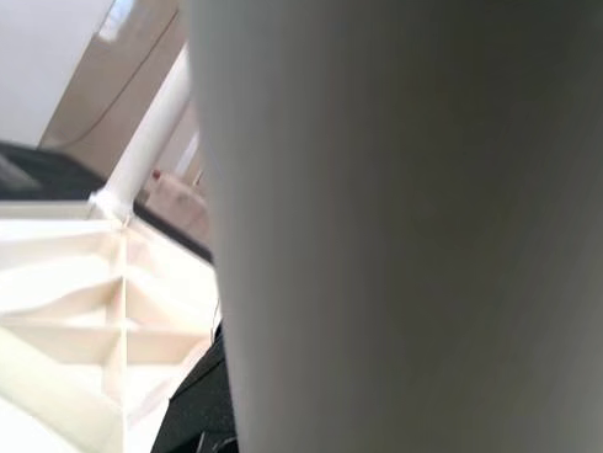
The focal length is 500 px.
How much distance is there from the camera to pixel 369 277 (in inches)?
1.86

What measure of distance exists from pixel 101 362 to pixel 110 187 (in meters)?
0.30

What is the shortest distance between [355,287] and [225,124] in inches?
0.81

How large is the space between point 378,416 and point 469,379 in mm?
11

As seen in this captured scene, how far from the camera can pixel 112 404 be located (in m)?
0.29

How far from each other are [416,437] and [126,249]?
52.0 centimetres

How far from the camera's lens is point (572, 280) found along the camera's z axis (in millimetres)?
44

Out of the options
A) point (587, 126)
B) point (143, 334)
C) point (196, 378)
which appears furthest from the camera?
point (143, 334)

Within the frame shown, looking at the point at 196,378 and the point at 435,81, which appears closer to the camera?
the point at 435,81

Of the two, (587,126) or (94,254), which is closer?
(587,126)

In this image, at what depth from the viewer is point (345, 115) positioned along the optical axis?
0.04 meters

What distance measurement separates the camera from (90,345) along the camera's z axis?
0.34 meters

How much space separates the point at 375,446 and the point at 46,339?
319mm

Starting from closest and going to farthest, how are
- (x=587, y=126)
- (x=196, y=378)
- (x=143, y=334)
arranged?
(x=587, y=126) < (x=196, y=378) < (x=143, y=334)

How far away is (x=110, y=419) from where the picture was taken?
0.29 metres

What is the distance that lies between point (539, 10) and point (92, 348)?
1.180 ft

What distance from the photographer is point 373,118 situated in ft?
0.14

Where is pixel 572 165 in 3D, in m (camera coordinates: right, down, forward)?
(0.023, -0.005, 0.041)

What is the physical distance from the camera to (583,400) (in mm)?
51

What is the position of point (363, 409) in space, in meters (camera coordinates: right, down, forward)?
(0.007, 0.020, 0.053)

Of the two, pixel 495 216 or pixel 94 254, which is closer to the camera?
pixel 495 216

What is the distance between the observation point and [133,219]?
60.1 centimetres

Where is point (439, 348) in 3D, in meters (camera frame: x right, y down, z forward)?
(0.014, 0.012, 0.048)
